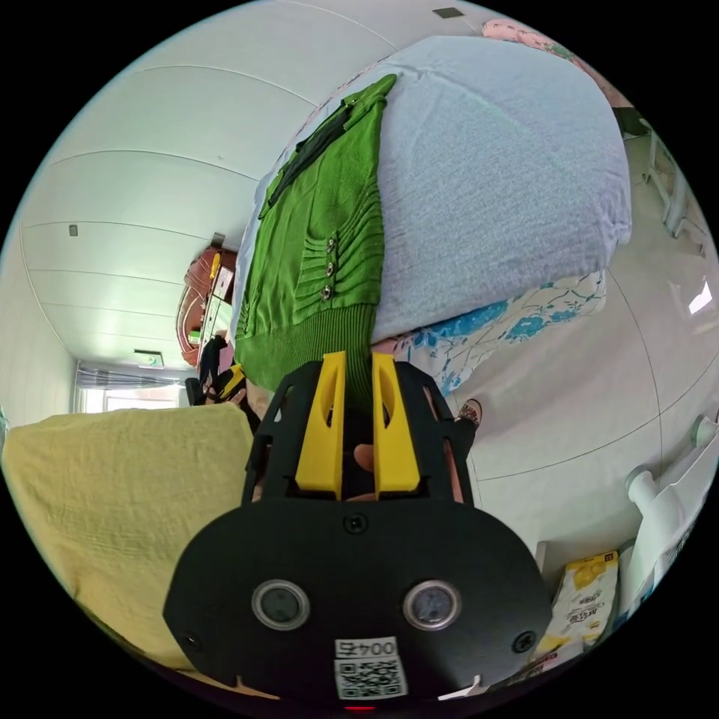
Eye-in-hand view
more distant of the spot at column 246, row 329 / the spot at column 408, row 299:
spot at column 246, row 329
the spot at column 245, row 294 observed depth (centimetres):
57.5
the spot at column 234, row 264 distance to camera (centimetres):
140.1
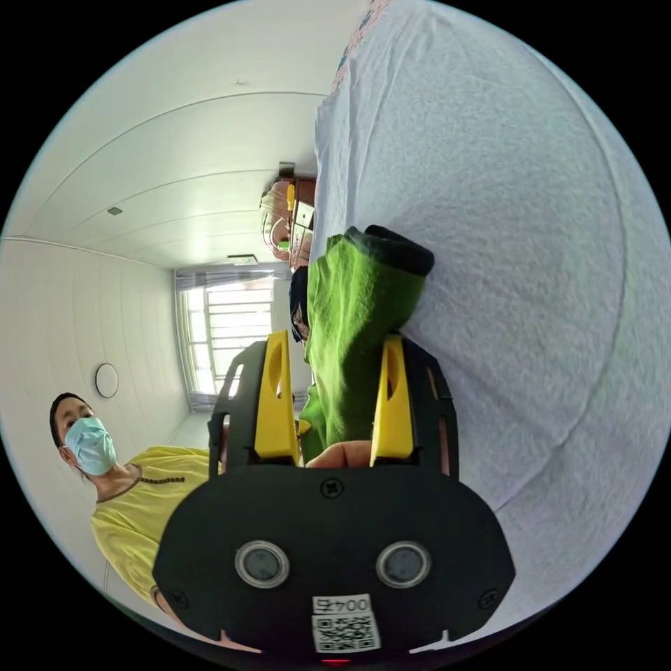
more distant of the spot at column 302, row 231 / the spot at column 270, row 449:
spot at column 302, row 231
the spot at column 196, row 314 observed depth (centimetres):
350.4
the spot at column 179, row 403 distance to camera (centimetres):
324.2
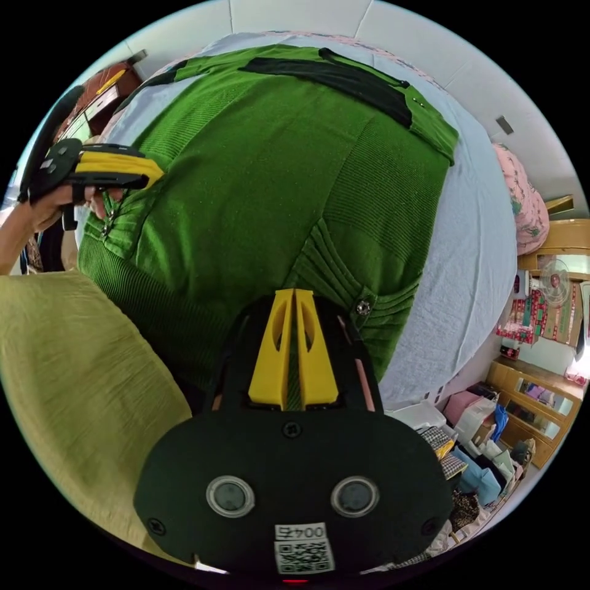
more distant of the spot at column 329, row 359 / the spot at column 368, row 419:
spot at column 329, row 359
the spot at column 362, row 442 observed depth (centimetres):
4.0
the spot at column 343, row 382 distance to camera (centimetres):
6.4
